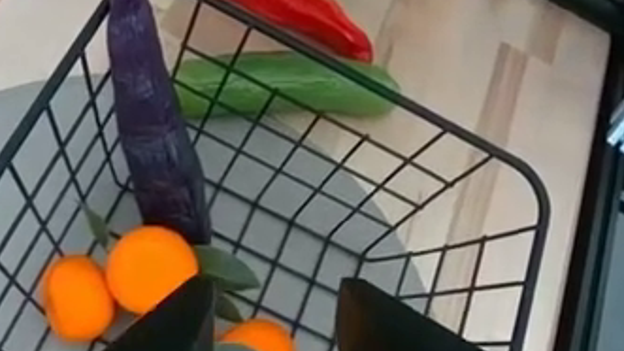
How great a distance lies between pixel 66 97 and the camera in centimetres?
37.1

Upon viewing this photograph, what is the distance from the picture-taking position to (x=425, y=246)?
0.435 metres

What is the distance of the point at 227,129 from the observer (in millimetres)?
406

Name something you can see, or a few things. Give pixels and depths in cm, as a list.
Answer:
- small oranges [151,267]: 29.4 cm
- purple eggplant [151,114]: 29.1 cm

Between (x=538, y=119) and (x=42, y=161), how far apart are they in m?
0.378

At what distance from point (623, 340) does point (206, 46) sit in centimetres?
134.8

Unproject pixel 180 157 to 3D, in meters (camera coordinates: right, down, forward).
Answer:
(-0.068, -0.009, 0.309)

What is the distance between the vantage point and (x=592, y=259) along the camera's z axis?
480 mm

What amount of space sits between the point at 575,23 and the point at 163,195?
0.422 m

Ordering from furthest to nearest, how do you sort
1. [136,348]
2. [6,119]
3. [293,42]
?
1. [6,119]
2. [293,42]
3. [136,348]

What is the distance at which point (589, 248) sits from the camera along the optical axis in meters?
0.482

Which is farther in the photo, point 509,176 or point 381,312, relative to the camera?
point 509,176

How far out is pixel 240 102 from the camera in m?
0.391

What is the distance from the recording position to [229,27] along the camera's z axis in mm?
440

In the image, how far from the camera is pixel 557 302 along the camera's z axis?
1.519 feet

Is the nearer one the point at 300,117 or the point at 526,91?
the point at 300,117

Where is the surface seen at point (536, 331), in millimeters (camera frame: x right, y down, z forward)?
(154, 109, 446)

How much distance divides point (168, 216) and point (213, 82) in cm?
9.6
